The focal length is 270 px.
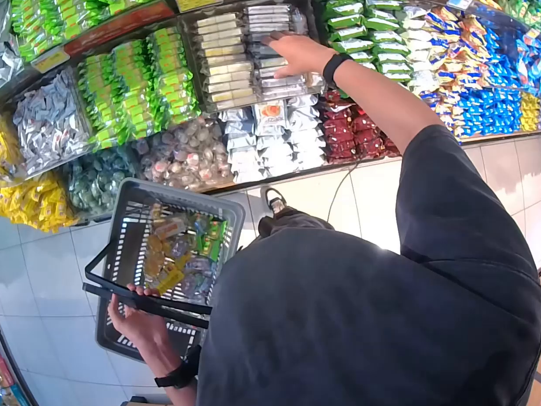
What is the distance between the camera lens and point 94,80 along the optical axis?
518 mm

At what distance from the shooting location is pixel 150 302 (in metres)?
0.478

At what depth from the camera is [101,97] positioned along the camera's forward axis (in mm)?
541

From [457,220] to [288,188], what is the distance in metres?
1.297

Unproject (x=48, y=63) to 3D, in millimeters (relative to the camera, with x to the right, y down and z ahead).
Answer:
(-419, -284, 339)

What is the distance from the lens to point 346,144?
80.2 centimetres

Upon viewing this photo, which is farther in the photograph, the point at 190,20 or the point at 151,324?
the point at 190,20

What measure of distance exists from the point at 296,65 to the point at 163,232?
2.015ft

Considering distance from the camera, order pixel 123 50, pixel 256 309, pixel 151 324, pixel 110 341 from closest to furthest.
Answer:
pixel 256 309, pixel 151 324, pixel 123 50, pixel 110 341

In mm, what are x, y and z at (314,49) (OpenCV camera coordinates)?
(91, -288, 449)

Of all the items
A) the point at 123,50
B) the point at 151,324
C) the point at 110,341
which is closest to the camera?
the point at 151,324

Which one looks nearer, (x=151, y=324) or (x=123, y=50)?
(x=151, y=324)

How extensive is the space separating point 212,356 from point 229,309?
75 millimetres

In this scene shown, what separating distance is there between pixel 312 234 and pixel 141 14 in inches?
23.40

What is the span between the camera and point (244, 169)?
823 millimetres

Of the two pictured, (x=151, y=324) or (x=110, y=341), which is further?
(x=110, y=341)

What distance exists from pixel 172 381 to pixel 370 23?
850 mm

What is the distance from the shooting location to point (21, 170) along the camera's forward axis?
0.549 m

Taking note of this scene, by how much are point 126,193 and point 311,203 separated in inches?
39.78

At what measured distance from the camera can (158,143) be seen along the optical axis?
79.8cm

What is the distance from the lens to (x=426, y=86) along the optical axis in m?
0.565

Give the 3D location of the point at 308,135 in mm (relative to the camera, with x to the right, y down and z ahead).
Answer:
(118, -201, 789)

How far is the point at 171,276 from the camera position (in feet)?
2.635
